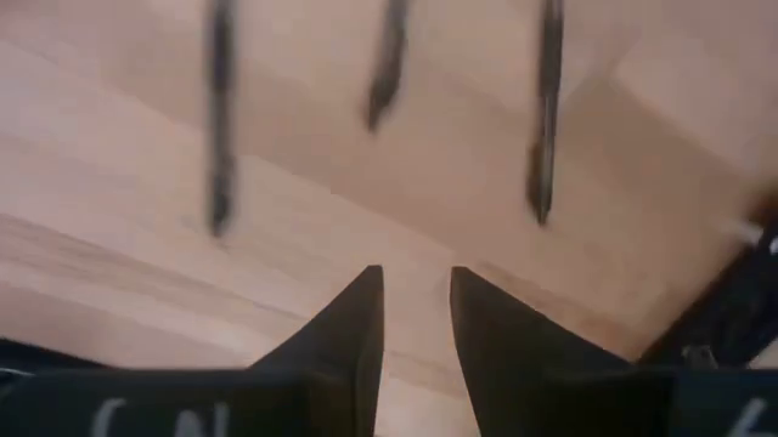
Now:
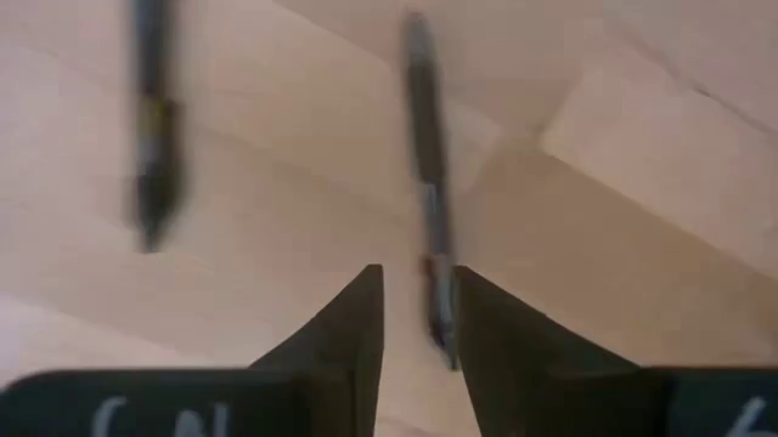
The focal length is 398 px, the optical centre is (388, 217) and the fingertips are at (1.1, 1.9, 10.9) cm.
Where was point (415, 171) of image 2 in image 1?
[538, 88]
